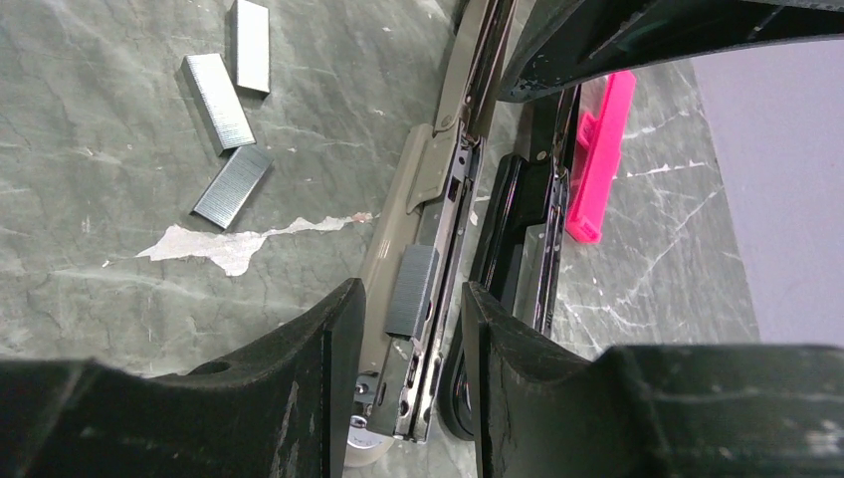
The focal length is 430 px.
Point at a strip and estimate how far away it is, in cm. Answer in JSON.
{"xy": [203, 69], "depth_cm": 14.9}
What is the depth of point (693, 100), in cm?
50.8
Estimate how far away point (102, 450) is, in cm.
3.5
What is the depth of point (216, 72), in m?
0.15
